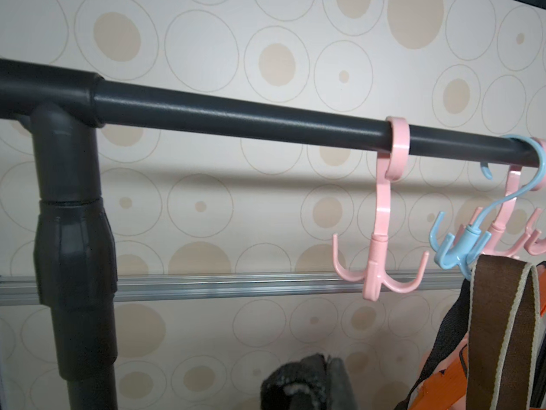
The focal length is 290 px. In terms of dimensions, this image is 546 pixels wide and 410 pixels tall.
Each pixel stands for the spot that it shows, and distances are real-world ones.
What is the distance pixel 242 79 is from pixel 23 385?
0.610 meters

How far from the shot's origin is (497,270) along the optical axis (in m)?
0.195

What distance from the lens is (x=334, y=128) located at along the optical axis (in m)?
0.162

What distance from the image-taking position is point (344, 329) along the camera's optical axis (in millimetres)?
610

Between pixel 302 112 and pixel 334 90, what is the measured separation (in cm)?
35.6

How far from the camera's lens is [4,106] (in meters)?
0.135

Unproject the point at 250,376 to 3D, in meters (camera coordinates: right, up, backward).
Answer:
(-0.040, -0.334, -0.618)

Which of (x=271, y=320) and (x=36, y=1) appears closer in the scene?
(x=36, y=1)

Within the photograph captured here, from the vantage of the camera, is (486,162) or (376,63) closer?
(486,162)

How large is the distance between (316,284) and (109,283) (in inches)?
16.76

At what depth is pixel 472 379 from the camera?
20.0 cm

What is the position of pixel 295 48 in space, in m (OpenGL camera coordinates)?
(0.040, 0.231, -0.462)

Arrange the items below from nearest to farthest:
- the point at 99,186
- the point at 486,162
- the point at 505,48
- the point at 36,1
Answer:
the point at 99,186
the point at 486,162
the point at 36,1
the point at 505,48

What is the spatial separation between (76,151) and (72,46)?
39.8 centimetres

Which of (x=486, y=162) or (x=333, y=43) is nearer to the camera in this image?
(x=486, y=162)

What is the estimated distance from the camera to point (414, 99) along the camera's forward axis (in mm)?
491

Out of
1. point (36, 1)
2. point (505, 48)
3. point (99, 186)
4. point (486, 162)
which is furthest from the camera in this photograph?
point (505, 48)

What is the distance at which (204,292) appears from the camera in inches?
20.88

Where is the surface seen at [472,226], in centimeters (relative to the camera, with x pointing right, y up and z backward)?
(17.0, -1.7, -22.2)

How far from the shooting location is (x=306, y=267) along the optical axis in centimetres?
56.1

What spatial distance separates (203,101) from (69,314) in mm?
113

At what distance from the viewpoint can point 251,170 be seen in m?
0.506

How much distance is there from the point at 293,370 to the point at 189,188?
0.450 meters
